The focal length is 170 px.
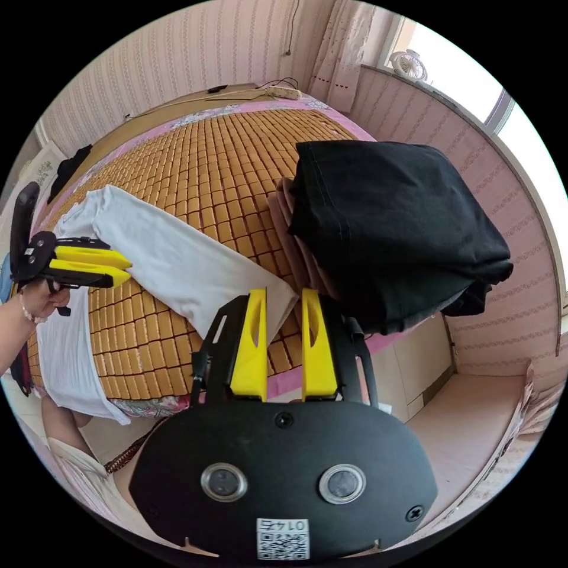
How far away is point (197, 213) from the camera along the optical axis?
22.1 centimetres

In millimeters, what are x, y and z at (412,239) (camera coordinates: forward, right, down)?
(84, 79, -32)

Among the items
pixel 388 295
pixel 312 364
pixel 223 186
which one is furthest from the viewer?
pixel 223 186

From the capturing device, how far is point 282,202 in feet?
0.66

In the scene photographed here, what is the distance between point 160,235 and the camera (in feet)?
0.66

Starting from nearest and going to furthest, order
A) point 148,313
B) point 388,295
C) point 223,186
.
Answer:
point 388,295, point 148,313, point 223,186

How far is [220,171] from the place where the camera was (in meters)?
0.25

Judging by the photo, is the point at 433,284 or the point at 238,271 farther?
the point at 238,271

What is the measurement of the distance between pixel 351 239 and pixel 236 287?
14.4 centimetres

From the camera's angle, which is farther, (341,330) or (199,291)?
(199,291)

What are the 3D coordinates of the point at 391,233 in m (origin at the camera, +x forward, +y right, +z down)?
(0.085, 0.064, -0.035)

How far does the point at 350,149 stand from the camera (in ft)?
0.44

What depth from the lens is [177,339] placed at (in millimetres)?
169

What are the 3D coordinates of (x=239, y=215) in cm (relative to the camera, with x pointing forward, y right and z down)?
(22.5, -6.8, -11.3)

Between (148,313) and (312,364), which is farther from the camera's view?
(148,313)

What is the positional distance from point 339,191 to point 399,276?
0.08 meters

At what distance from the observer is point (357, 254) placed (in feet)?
0.30

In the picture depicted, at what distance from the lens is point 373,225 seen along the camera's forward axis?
0.09m

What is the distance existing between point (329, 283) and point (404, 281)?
2.40 inches

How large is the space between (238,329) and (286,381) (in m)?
0.12

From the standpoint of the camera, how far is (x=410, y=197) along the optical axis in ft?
0.35

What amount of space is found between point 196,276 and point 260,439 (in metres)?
0.20

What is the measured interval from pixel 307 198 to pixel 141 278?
0.23 m
